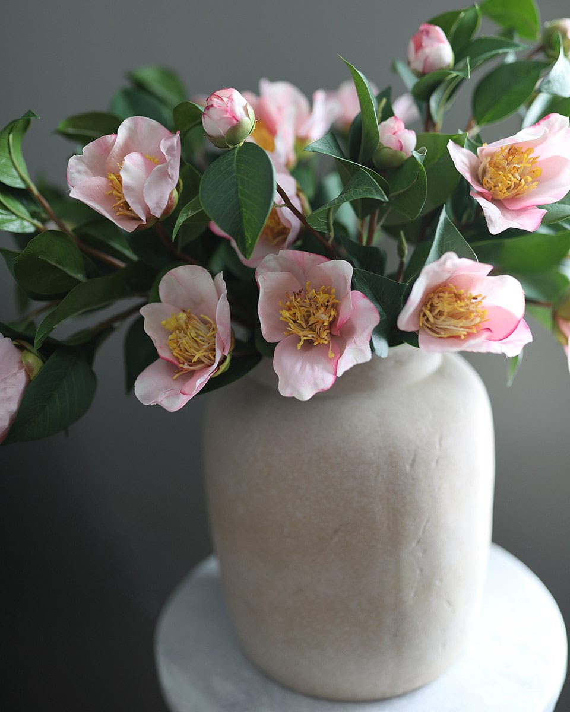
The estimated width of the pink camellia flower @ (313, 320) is 0.076 metres.
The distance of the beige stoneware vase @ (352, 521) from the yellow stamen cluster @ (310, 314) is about 0.142 metres.
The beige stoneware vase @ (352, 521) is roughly 0.176 metres across.
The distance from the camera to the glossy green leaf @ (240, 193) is 0.504 metres.
